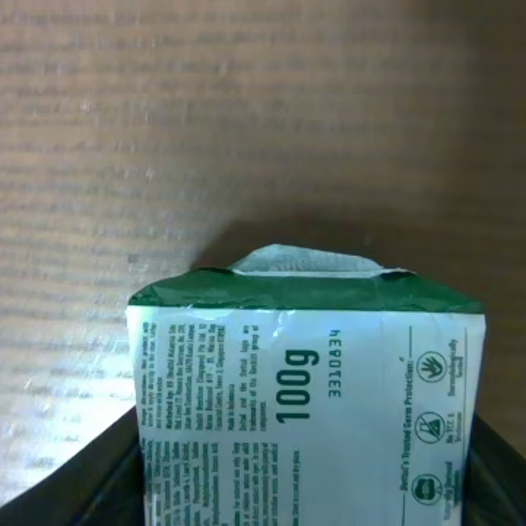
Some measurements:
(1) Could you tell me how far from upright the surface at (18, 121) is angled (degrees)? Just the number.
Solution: 90
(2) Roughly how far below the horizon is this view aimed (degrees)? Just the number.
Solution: 82
